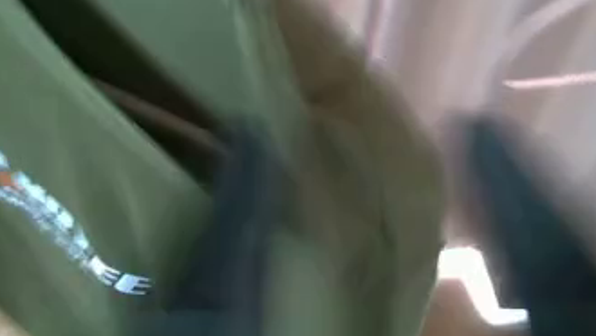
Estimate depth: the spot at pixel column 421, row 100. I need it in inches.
36.7
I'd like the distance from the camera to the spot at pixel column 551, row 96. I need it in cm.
79.4
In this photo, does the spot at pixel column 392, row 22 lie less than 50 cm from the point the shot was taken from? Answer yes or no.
no
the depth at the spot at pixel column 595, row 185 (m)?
0.846
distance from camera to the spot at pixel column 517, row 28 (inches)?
28.9
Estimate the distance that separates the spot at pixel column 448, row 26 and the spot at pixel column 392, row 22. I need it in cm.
8.5
